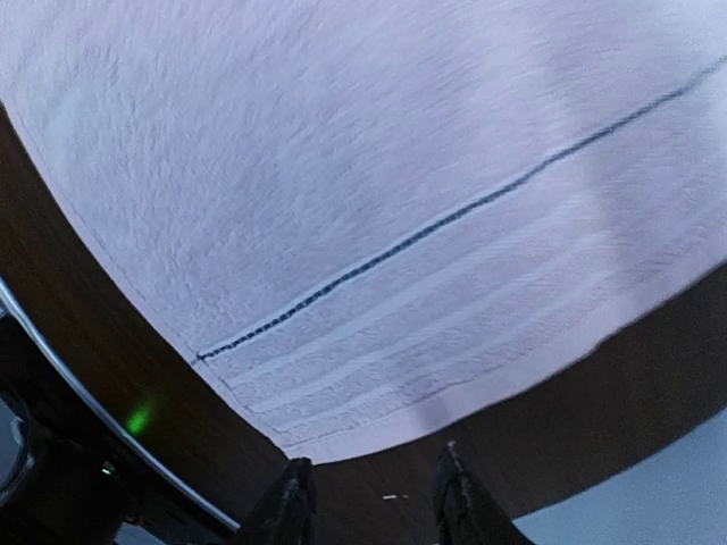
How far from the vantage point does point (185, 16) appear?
0.307ft

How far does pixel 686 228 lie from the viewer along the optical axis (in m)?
0.114

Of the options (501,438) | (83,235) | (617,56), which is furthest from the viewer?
(501,438)

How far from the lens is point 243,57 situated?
3.93 inches

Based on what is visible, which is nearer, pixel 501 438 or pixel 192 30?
pixel 192 30

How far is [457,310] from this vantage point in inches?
5.15

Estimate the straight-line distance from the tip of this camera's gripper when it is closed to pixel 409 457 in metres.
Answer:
0.081

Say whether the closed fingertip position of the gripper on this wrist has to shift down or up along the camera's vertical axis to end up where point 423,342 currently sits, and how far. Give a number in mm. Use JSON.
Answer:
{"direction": "up", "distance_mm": 29}

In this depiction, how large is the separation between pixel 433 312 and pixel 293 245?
52mm

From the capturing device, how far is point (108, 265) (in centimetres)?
12.9

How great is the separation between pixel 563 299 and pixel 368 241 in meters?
0.074

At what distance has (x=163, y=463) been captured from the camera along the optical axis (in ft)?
0.585

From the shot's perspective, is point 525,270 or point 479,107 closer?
point 479,107

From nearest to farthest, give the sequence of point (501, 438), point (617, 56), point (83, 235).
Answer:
point (617, 56) → point (83, 235) → point (501, 438)

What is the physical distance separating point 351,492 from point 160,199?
0.164 metres

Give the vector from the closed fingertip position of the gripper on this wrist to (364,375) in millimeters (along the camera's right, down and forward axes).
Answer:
(-4, -15, 51)

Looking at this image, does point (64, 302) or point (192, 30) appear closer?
point (192, 30)

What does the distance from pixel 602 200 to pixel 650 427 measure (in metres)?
0.139

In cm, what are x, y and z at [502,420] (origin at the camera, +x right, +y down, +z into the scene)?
(5.8, 6.6, 15.3)

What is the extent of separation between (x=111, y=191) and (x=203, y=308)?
57 mm

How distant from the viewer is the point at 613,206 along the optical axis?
113 mm

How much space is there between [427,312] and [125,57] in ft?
0.454

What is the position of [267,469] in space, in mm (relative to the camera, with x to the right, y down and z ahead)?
(-51, 100, 172)

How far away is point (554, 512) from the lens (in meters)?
0.187

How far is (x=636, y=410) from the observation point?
0.499 ft

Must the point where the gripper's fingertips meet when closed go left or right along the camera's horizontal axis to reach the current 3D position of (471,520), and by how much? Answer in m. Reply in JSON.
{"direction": "right", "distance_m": 0.018}

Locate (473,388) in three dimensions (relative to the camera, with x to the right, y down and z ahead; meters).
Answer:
(0.041, 0.047, 0.145)
